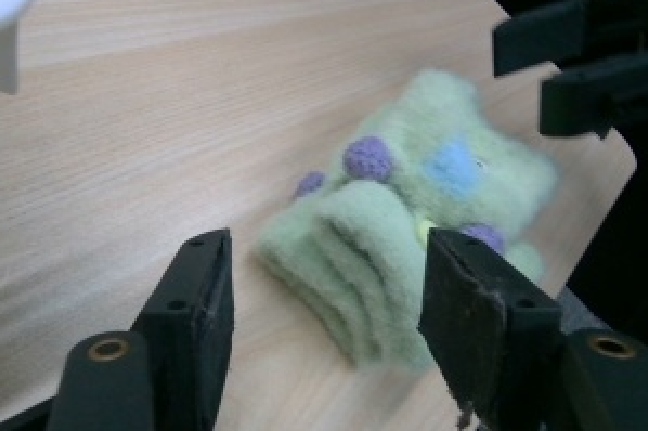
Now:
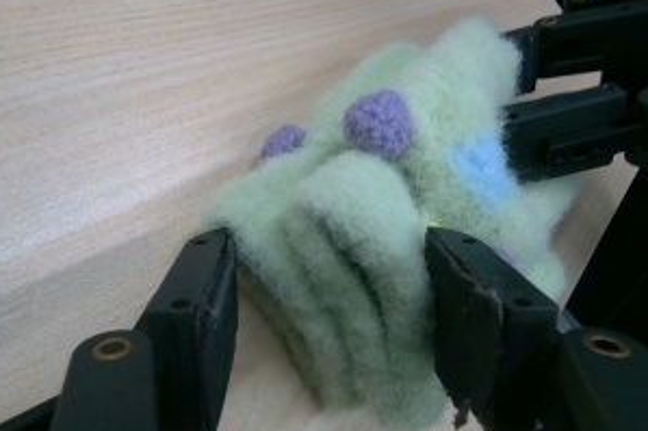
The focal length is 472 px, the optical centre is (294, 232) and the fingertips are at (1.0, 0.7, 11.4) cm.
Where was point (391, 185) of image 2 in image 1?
[385, 197]
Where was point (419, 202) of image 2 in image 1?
[411, 207]
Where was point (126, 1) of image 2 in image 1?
[195, 95]
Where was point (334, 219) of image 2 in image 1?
[338, 220]
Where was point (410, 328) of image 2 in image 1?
[408, 294]
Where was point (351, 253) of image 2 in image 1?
[356, 243]
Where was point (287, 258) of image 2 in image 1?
[316, 259]
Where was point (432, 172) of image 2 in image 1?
[412, 182]
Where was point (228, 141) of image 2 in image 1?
[272, 185]
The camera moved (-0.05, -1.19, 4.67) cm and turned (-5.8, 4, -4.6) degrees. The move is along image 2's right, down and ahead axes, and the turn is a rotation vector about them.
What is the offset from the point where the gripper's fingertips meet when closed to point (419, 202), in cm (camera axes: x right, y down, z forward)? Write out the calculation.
Match in image 1: (411, 207)
Lens distortion: small
Without the rotation = (411, 207) rotated by (5.8, -4, 4.6) degrees = (381, 168)
Parallax in x = 381 − 419 = -38 px
Pixels from centre = 381 − 294 = 87 px
Depth = (focal length × move right − pixels from centre × move ahead) ÷ parallax = (472 × (-0.05) − 87 × 4.67) ÷ (-38) = (-23.6 − 406.29) ÷ (-38) = -429.89 ÷ (-38) = 11.3 cm
Right of the camera = (x − centre x) × depth ÷ focal length = (419 − 294) × 11.3 ÷ 472 = 3.0 cm
Down from the camera = (y − centre y) × depth ÷ focal length = (202 − 232) × 11.3 ÷ 472 = -0.7 cm
Offset = (right, down, depth) − fingertips = (3.0, -0.7, 11.3) − (1.0, 0.7, 11.4) = (2.0, -1.4, -0.1) cm
Would the fingertips close on that exact spot? maybe
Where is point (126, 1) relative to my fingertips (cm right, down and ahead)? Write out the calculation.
Match in image 1: (195, 95)
Lens distortion: small
Without the rotation = (195, 95) rotated by (5.8, -4, 4.6) degrees = (170, 29)
Parallax in x = 170 − 126 = 44 px
Pixels from centre = 170 − 294 = -124 px
Depth = (focal length × move right − pixels from centre × move ahead) ÷ parallax = (472 × (-0.05) − (-124) × 4.67) ÷ 44 = (-23.6 − (-579.08)) ÷ 44 = 555.48 ÷ 44 = 12.6 cm
Right of the camera = (x − centre x) × depth ÷ focal length = (126 − 294) × 12.6 ÷ 472 = -4.5 cm
Down from the camera = (y − centre y) × depth ÷ focal length = (1 − 232) × 12.6 ÷ 472 = -6.2 cm
Offset = (right, down, depth) − fingertips = (-4.5, -6.2, 12.6) − (1.0, 0.7, 11.4) = (-5.5, -6.9, 1.2) cm
Would the fingertips close on that exact spot? no
